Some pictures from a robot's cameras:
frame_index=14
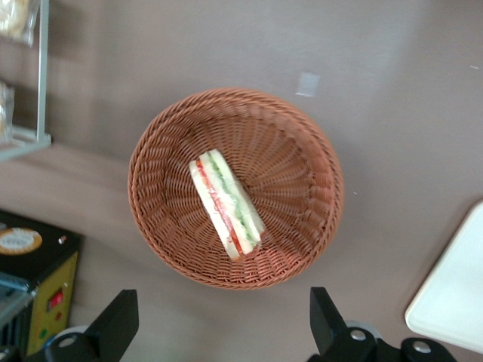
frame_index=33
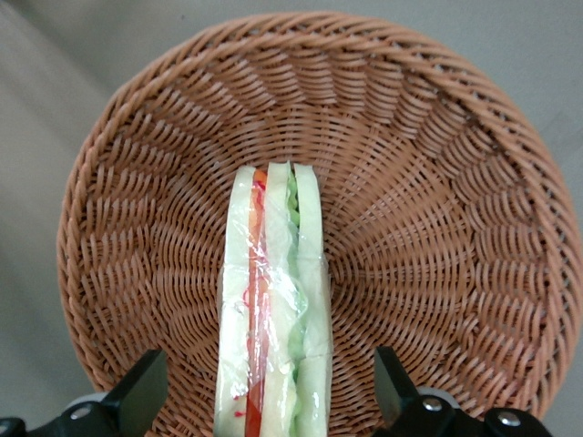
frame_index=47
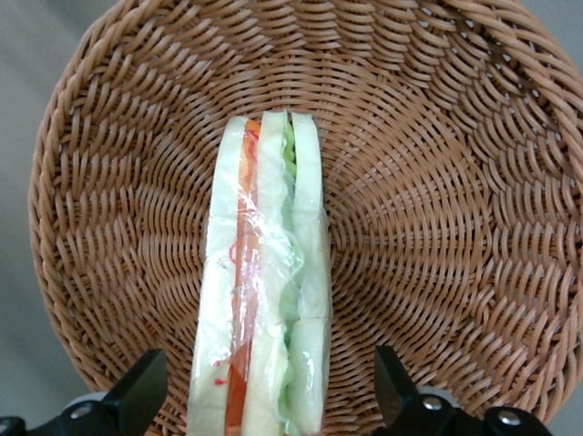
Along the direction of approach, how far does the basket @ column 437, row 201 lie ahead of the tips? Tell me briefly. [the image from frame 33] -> Approx. 5.8cm.
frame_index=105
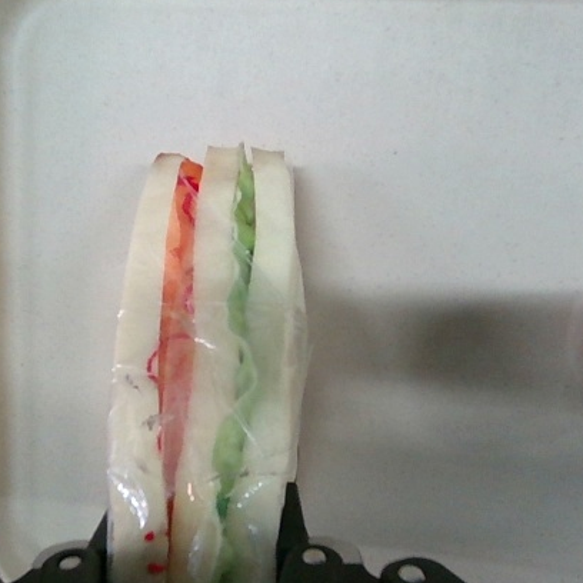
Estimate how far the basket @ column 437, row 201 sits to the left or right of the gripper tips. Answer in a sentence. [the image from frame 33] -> That's 9.9cm to the right.
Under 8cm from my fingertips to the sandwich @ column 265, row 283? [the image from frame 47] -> yes
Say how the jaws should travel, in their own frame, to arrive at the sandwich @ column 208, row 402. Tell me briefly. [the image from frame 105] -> Approximately 0.4cm to the right, 3.6cm up and 3.0cm back.
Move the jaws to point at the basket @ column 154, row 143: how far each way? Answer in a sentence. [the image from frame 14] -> The move is 10.6cm to the left and 6.9cm up.
